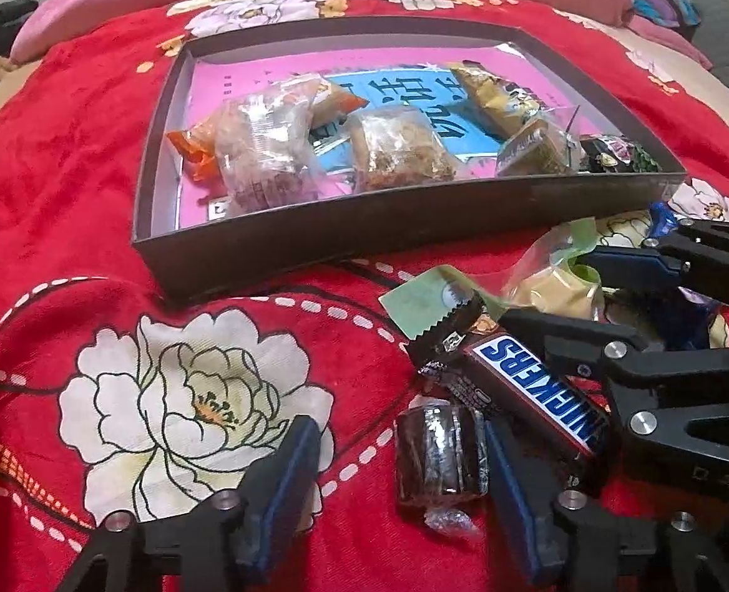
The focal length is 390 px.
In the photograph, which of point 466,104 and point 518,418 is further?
point 466,104

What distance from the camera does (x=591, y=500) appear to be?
0.211 ft

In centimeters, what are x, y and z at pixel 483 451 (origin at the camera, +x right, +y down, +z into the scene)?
(3.3, 4.4, 9.9)

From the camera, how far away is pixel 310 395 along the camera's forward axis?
0.12 metres

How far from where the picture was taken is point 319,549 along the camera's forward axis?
9.5 cm

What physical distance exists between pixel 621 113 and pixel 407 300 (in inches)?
9.41

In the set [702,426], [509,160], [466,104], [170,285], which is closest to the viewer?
[702,426]

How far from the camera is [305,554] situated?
0.09 m

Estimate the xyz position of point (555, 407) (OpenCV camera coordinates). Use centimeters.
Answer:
(5.8, 3.3, 10.3)

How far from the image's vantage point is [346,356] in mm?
128

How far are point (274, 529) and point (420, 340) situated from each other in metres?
0.08

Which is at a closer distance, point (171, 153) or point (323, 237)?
point (323, 237)

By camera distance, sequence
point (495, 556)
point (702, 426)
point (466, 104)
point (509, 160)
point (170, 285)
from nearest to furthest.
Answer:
point (702, 426)
point (495, 556)
point (170, 285)
point (509, 160)
point (466, 104)

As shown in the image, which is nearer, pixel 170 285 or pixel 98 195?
pixel 170 285

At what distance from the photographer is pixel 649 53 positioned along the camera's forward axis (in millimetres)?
580

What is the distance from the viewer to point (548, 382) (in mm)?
110

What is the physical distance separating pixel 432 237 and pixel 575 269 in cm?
6.0

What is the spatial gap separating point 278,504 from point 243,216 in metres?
0.09

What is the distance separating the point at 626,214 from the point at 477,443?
0.17 meters

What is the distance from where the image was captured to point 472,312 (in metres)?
0.13

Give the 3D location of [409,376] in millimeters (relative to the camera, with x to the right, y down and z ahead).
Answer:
(15, 27, 127)

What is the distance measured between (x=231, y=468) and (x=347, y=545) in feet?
0.14

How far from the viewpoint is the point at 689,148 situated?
0.855 feet
